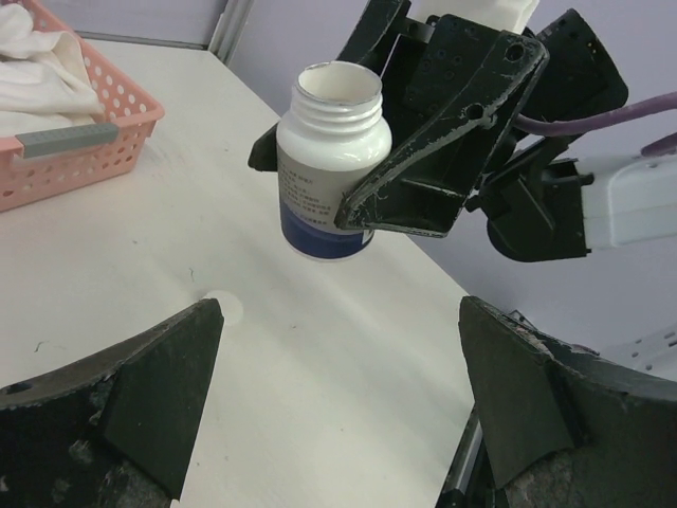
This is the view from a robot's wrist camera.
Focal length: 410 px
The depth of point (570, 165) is 28.3 centimetres.
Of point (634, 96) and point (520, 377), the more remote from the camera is point (634, 96).
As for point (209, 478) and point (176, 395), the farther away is point (209, 478).
